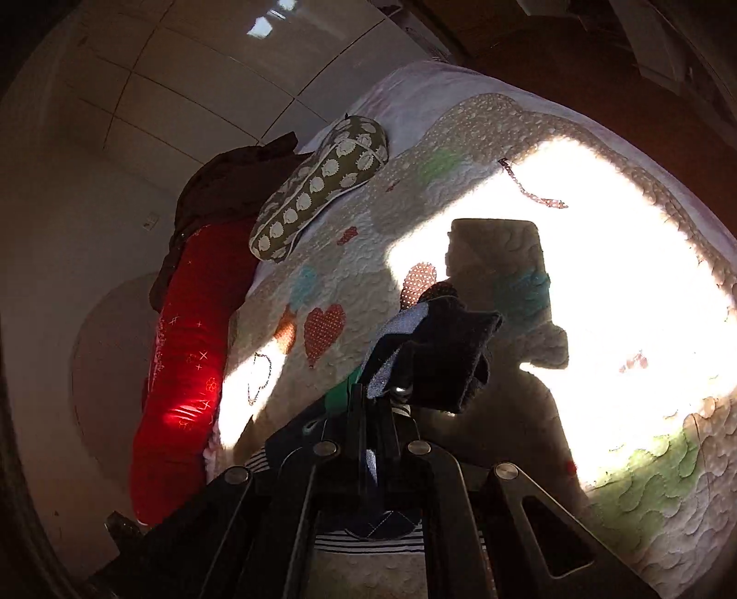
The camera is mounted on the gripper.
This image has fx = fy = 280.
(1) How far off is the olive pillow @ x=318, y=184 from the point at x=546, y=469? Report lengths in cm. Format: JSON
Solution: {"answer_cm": 58.1}
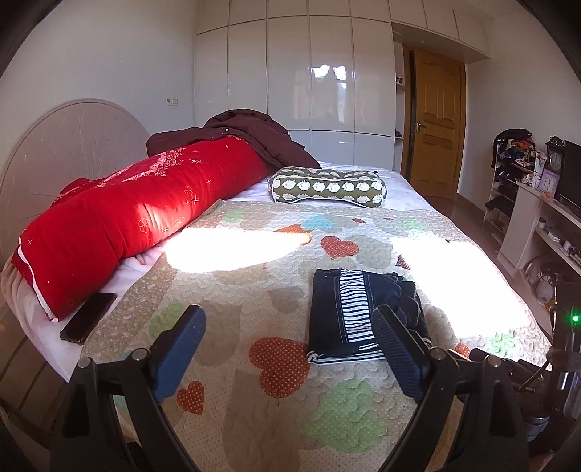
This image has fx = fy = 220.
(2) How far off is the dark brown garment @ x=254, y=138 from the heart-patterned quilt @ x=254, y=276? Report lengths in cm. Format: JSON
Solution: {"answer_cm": 69.9}
